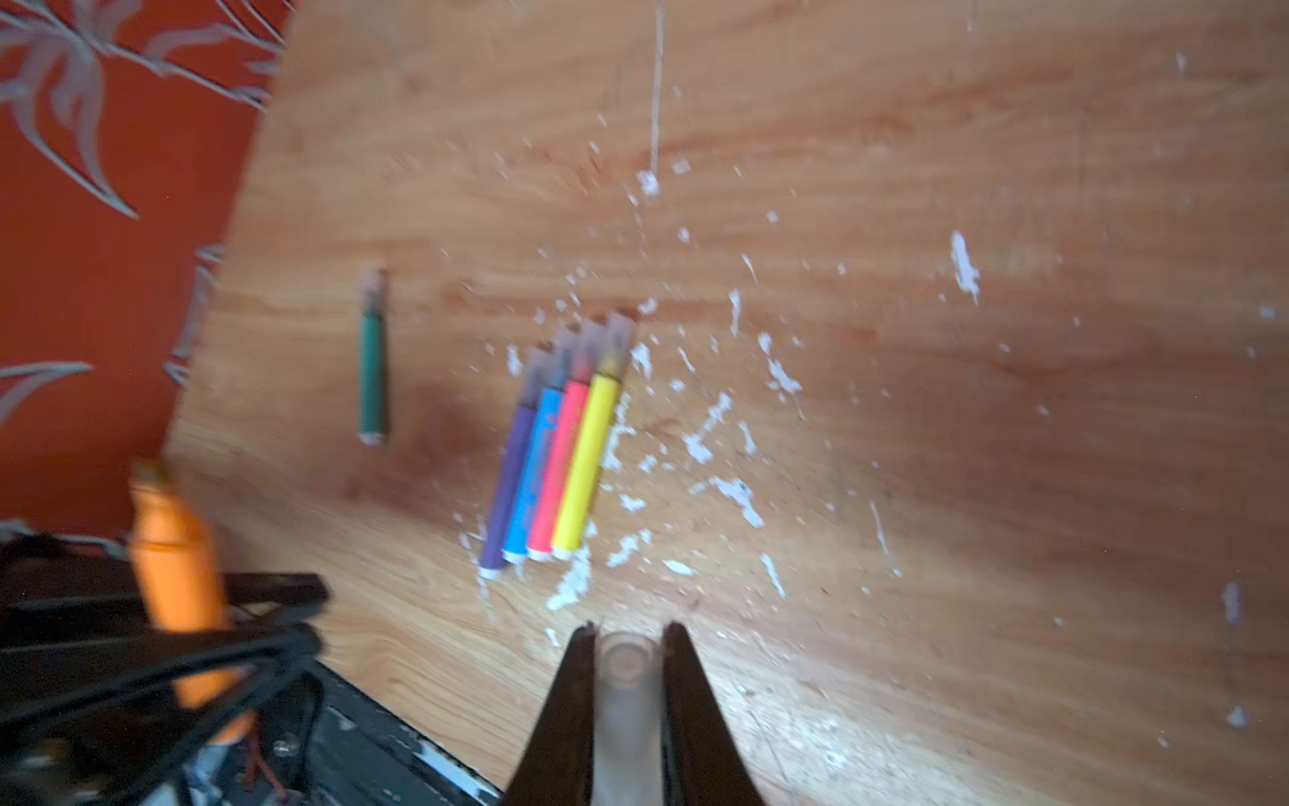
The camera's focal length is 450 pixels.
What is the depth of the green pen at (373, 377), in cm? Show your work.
Real size ≈ 14.3 cm
Edge pixels: (373, 271), (373, 445)
Size in pixels = 445 - 271 = 174 px
Depth = focal length · real size / size in pixels = 450 · 14.3 / 174 = 37.0 cm
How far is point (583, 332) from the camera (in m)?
0.276
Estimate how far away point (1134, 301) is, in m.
0.175
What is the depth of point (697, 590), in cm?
22.7
